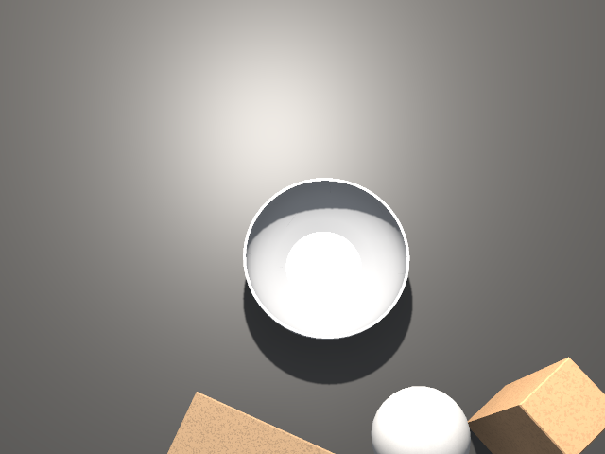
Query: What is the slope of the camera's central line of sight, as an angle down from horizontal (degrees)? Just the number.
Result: 72
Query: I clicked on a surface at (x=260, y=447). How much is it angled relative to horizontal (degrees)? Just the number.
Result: 0
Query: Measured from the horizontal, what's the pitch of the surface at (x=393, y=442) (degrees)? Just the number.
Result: 43
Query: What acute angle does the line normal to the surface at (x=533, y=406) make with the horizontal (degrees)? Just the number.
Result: 90
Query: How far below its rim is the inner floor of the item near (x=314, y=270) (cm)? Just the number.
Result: 3
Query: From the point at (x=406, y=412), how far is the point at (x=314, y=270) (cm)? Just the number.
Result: 14
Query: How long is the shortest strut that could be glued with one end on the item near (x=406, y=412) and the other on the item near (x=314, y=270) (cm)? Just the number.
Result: 5
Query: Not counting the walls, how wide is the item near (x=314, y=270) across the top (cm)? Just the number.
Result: 12
